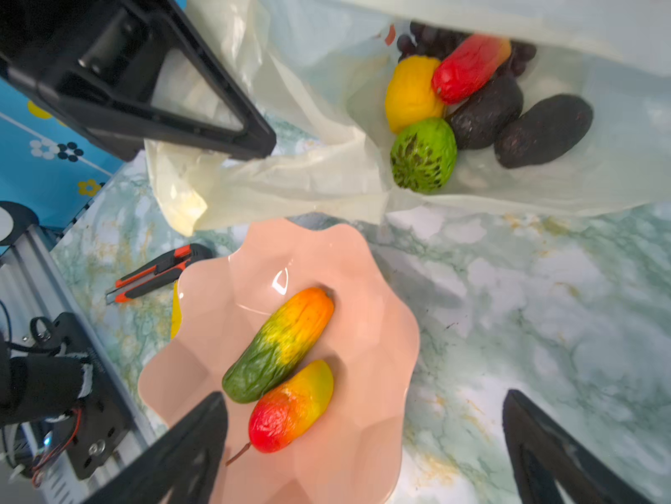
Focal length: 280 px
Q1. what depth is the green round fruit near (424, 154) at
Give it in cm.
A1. 25.1 centimetres.

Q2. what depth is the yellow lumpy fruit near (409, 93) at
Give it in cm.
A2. 27.7 centimetres.

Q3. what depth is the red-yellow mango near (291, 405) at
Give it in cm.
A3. 24.0 centimetres.

